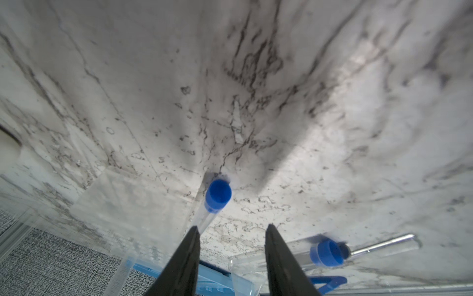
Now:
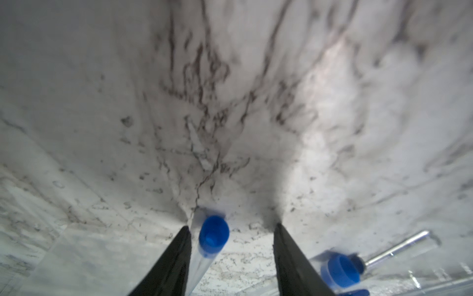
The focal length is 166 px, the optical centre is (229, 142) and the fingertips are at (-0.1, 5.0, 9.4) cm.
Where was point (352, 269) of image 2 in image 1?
[338, 254]
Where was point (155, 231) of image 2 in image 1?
[177, 186]
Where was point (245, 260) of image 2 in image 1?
[246, 228]
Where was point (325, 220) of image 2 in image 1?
[326, 207]
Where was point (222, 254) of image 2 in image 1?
[228, 219]
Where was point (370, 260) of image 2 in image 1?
[356, 251]
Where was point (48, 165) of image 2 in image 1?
[107, 113]
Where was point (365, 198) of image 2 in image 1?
[366, 194]
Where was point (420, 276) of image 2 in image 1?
[396, 275]
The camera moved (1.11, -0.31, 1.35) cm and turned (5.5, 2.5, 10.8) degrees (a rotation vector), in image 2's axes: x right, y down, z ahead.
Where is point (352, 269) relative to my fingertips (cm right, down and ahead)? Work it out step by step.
Same point in image 1: (338, 254)
Lens distortion: small
Corrected for the turn = (338, 254) rotated by (-5.5, -2.5, -10.8) degrees = (356, 251)
Shift in y = 251 − 269 = -18 px
Pixels from centre = 251 − 142 = 109 px
Depth = (focal length × move down − pixels from centre × move ahead) / shift = (166 × (-0.31) − 109 × 1.35) / (-18) = (-51.46 − 147.15) / (-18) = -198.61 / (-18) = 11.0 cm
Right of the camera ≈ 8.2 cm
Down from the camera ≈ 8.0 cm
Offset = (right, down, depth) − fingertips = (8.2, 8.0, 11.0) − (-0.1, 5.0, 9.4) = (8.3, 3.0, 1.6) cm
Would closing now pinch that exact spot? no
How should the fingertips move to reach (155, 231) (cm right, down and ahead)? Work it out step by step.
Same point in image 1: (177, 186)
Lens distortion: small
Corrected for the turn = (177, 186) rotated by (-5.5, -2.5, -10.8) degrees = (178, 214)
Shift in x = 178 − 155 = 23 px
Pixels from centre = 178 − 229 = -51 px
Depth = (focal length × move right − pixels from centre × move ahead) / shift = (166 × 1.11 − (-51) × 1.35) / 23 = (184.26 − (-68.85)) / 23 = 253.11 / 23 = 11.0 cm
Right of the camera ≈ -4.9 cm
Down from the camera ≈ 5.5 cm
Offset = (right, down, depth) − fingertips = (-4.9, 5.5, 11.0) − (-0.1, 5.0, 9.4) = (-4.8, 0.5, 1.6) cm
Would closing now pinch that exact spot? maybe
